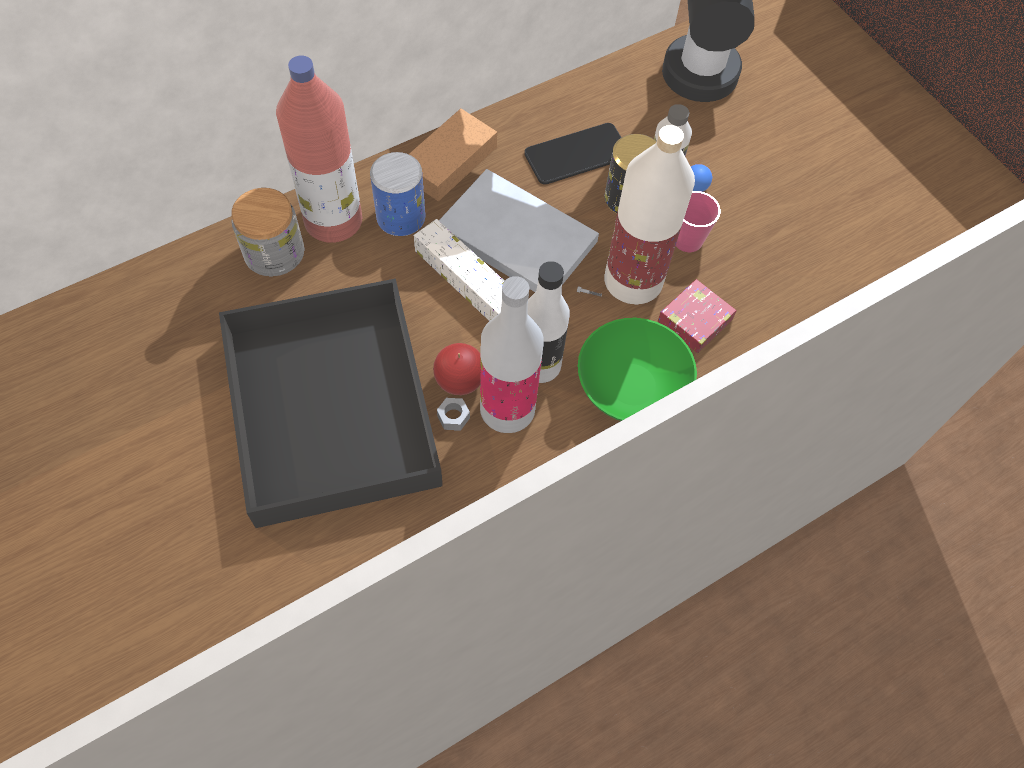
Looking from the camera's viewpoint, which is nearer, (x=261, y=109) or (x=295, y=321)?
(x=295, y=321)

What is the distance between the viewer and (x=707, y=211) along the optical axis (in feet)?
4.73

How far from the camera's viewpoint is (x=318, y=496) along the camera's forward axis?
1209 mm

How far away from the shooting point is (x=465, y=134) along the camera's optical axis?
4.958ft

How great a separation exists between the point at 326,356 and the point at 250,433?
15.0cm

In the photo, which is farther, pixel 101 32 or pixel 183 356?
pixel 101 32

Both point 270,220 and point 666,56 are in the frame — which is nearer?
point 270,220

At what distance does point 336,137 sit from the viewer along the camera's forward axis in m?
1.27

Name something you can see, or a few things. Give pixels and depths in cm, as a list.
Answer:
- bottle [550, 318]: 121.9 cm
- ball [701, 177]: 148.6 cm

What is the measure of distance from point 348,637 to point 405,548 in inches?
5.30

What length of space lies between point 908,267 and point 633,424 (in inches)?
13.39

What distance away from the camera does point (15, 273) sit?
5.749 ft

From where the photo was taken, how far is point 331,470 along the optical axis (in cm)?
128.2

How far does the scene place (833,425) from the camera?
1.36m

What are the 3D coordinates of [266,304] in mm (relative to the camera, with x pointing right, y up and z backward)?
(-337, 109, -1335)

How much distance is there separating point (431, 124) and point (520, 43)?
0.807 feet

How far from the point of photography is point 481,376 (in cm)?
123.2

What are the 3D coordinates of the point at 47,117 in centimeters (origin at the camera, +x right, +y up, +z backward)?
(-73.1, 41.9, -153.0)
